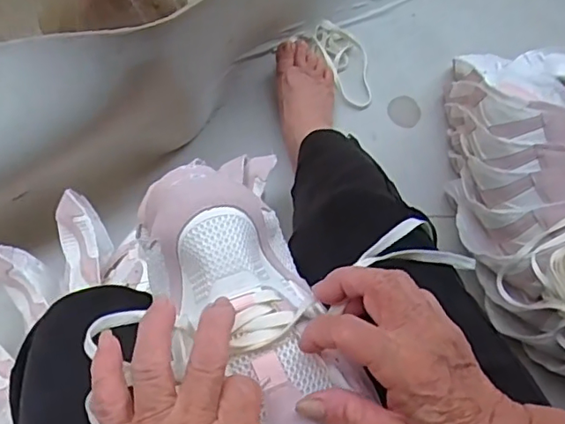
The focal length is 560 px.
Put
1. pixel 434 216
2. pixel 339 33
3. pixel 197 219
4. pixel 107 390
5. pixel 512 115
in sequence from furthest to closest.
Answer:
1. pixel 339 33
2. pixel 434 216
3. pixel 512 115
4. pixel 197 219
5. pixel 107 390

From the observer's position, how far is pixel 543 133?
640mm

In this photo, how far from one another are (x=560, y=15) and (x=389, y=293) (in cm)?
79.0

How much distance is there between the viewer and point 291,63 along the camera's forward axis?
0.792m

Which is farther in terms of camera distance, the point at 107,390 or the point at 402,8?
the point at 402,8

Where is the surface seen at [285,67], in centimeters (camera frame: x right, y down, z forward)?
(0.4, -20.5, 79.3)

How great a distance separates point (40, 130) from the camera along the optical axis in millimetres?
608

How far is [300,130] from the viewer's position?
74.7cm

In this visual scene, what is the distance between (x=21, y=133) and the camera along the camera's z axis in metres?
0.605

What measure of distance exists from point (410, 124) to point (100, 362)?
24.96 inches

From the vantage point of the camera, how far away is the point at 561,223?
0.620m

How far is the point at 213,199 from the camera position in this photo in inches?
13.84

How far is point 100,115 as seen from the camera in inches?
24.45

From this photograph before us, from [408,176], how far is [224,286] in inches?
20.45

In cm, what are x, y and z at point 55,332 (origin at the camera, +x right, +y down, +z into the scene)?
(-14.8, 7.9, 36.3)

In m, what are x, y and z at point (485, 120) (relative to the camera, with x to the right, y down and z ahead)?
(0.252, -0.114, 0.697)

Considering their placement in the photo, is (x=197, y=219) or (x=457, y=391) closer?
(x=457, y=391)

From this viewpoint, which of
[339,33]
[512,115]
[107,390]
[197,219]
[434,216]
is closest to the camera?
[107,390]

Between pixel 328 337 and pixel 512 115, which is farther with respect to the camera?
pixel 512 115

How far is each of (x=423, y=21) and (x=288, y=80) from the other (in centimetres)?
26.5

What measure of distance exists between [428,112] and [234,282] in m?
0.568

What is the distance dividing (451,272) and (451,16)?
0.624m

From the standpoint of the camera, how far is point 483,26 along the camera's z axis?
88.7 cm
